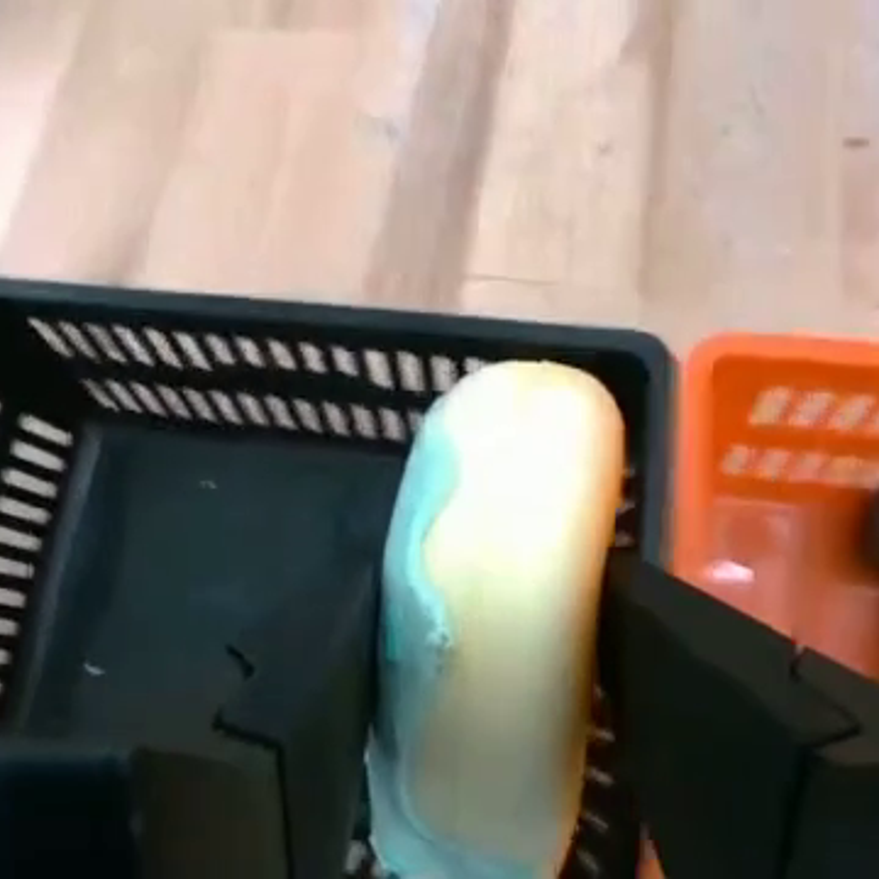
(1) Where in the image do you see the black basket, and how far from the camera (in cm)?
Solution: (145, 550), 20 cm
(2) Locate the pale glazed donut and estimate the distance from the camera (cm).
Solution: (504, 587), 9 cm
